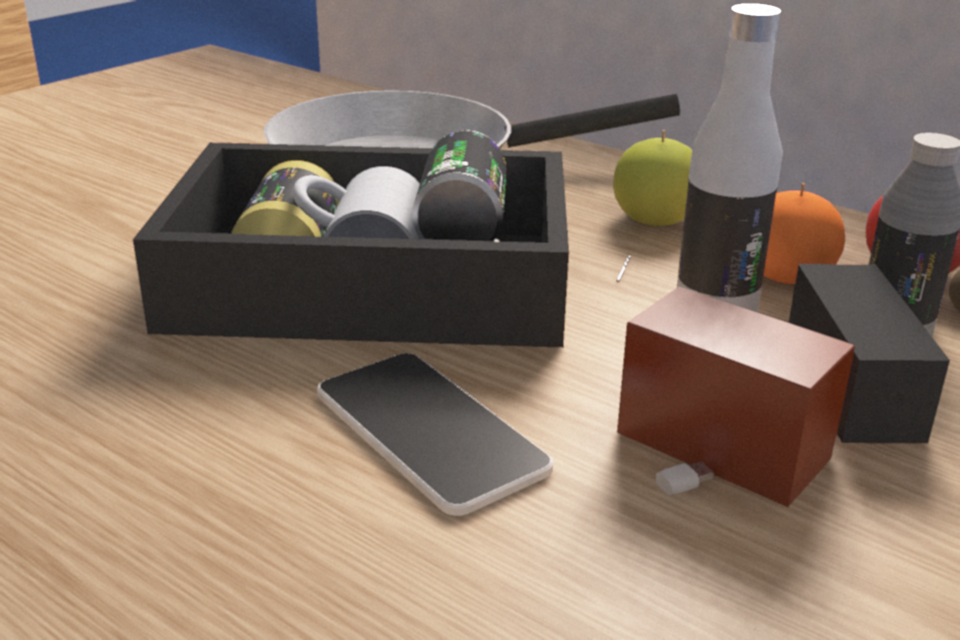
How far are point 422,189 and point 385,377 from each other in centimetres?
14.8

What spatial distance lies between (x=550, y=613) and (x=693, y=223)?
31.6 centimetres

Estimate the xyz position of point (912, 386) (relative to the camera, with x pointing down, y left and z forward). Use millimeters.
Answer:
(40, -260, 640)

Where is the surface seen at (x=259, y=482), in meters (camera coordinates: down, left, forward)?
(0.094, 0.128, 0.618)

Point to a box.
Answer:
(733, 392)

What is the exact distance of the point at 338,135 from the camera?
112.5 centimetres

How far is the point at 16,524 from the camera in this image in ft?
1.91

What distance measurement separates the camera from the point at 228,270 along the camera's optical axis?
740 mm

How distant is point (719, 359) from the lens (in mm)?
595

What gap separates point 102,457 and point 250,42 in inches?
174.58

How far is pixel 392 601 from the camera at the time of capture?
0.54 metres

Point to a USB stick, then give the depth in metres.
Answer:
(683, 477), 0.611 metres

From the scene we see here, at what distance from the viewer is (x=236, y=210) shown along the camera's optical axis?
3.022ft

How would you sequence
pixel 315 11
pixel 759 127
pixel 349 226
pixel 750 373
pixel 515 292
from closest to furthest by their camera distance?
pixel 750 373, pixel 759 127, pixel 515 292, pixel 349 226, pixel 315 11

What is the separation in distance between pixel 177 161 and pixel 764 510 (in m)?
0.72

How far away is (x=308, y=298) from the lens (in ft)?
2.45

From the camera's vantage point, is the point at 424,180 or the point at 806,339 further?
the point at 424,180

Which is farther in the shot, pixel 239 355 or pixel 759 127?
pixel 239 355

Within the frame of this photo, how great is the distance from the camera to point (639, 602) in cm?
53.6
